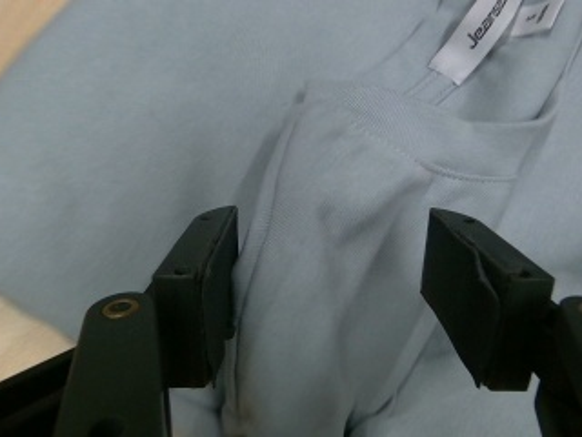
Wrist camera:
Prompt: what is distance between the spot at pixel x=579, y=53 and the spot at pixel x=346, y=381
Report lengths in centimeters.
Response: 15.9 cm

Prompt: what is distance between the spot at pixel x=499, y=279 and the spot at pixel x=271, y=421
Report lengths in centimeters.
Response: 7.0 cm

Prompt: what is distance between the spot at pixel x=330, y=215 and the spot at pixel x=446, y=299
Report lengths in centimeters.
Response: 4.2 cm

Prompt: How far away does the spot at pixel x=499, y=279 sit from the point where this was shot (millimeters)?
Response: 73 mm

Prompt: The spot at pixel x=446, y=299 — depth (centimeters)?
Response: 9.1 cm

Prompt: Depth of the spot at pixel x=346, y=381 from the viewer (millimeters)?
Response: 112 mm

